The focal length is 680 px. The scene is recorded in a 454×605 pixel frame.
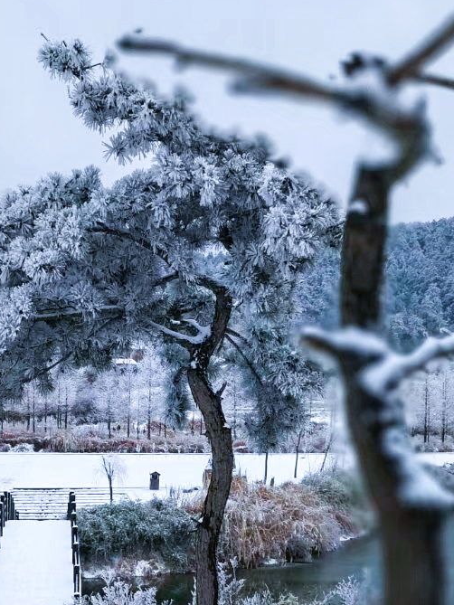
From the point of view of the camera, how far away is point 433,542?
143 centimetres

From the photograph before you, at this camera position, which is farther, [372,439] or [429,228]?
[429,228]

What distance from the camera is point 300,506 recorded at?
18.0 m

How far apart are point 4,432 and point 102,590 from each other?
20.1 meters

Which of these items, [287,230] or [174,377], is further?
[174,377]

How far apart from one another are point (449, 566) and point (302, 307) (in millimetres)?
5750

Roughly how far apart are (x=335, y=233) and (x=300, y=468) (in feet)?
66.3

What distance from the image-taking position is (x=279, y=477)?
900 inches

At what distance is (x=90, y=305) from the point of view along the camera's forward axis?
19.4 ft

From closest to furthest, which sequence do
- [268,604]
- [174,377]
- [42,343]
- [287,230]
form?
1. [287,230]
2. [42,343]
3. [174,377]
4. [268,604]

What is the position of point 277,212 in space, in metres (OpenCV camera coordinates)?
(0.36, -0.64, 5.29)

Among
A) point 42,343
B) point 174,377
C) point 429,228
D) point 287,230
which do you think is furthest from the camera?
point 429,228

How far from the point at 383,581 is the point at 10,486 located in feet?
63.1

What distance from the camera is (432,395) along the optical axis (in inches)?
940

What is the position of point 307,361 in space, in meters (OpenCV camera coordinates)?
(0.82, 0.61, 7.06)

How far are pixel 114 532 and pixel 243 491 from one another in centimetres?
391

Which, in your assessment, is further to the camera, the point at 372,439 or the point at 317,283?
the point at 317,283

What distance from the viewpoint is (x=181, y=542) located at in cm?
1645

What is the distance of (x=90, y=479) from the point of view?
2004cm

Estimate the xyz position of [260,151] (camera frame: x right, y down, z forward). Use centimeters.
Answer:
(25, -119, 586)

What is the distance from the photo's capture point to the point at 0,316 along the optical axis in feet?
18.0

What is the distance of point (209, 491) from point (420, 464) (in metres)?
4.53

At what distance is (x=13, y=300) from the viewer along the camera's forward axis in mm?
5538
